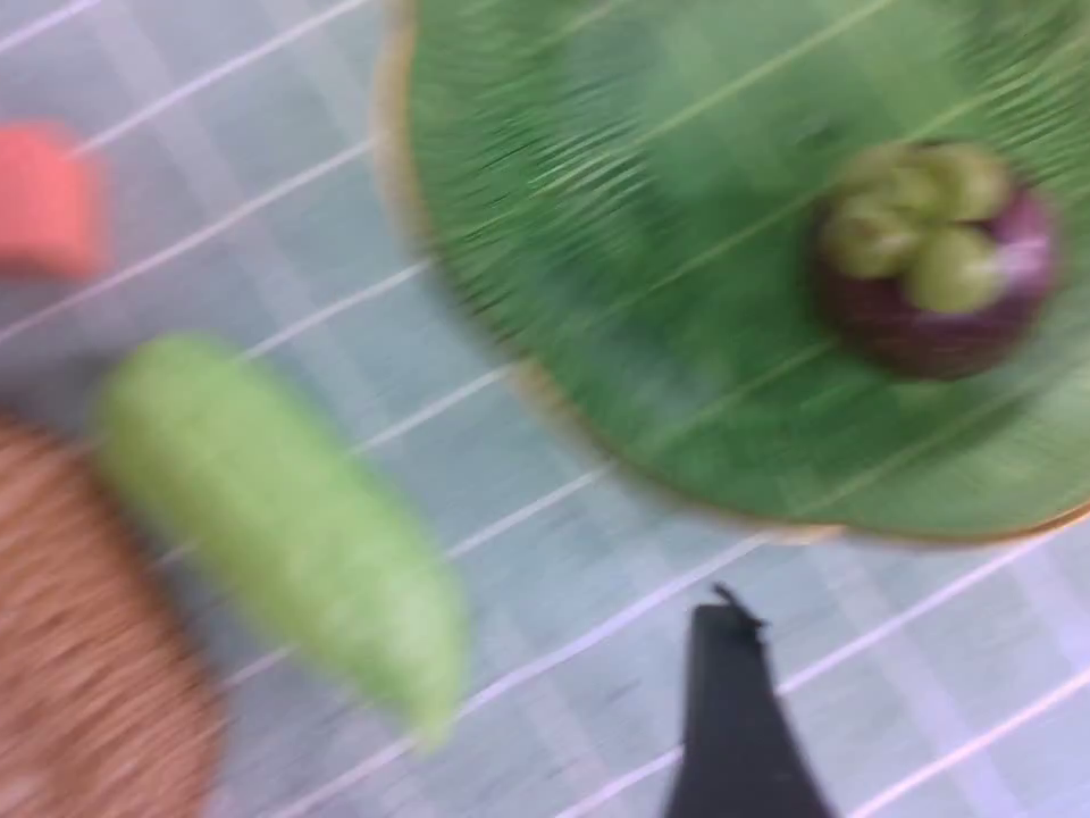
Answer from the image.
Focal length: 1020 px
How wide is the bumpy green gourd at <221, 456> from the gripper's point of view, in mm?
49 millimetres

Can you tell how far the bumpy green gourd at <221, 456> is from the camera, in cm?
26.6 centimetres

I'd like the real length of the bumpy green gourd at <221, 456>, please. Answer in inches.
4.9 inches

